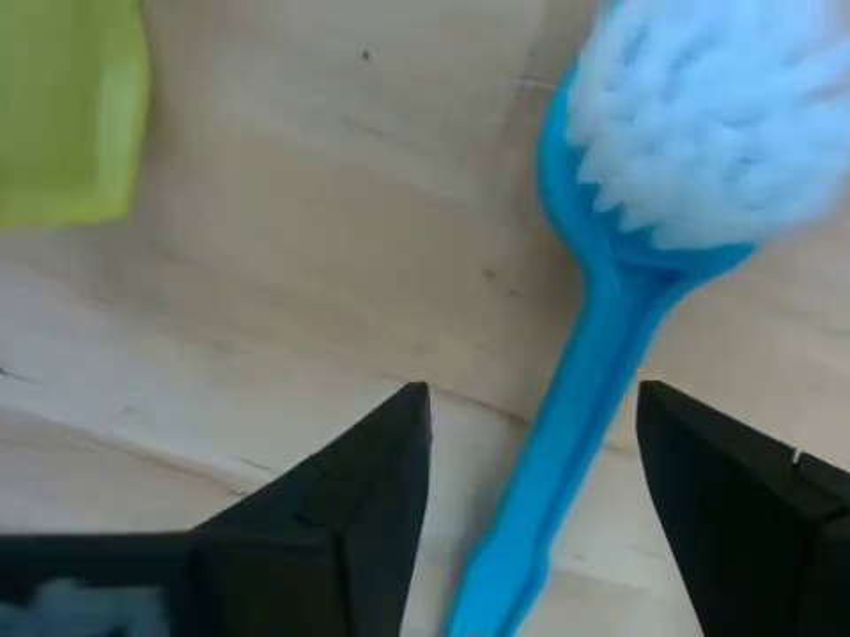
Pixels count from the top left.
L/R of the blue dish brush seen at <710, 126> w.r.t. gripper = right
the blue dish brush seen at <710, 126> distance from lens (cm) = 8.2
